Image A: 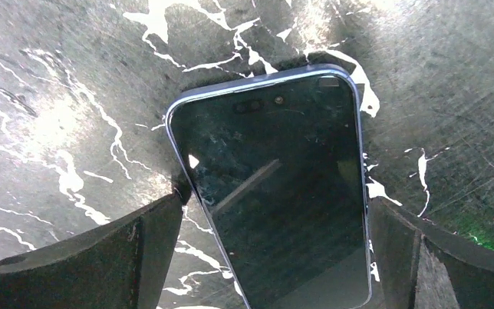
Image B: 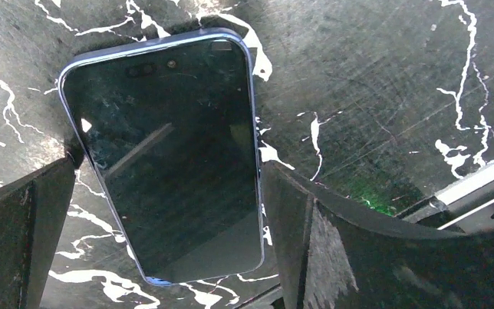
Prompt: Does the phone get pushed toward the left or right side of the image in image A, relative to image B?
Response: Right

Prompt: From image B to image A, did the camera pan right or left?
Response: Left

